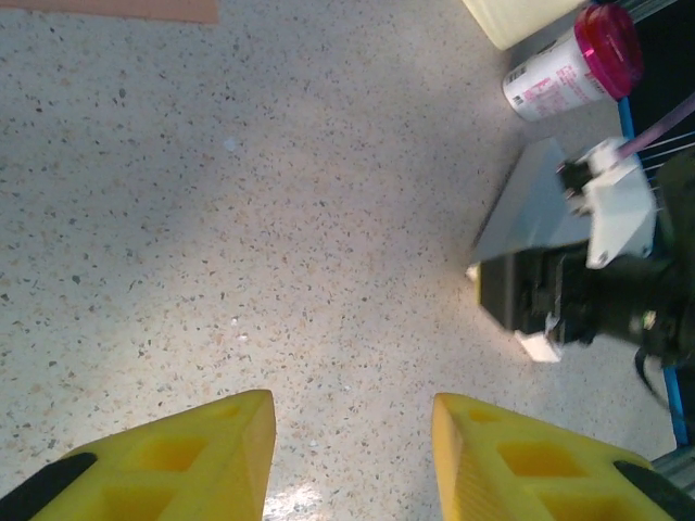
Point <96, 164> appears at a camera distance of 21.7 cm.
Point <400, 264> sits 33.1 cm from the camera.
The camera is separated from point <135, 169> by 22.8 cm.
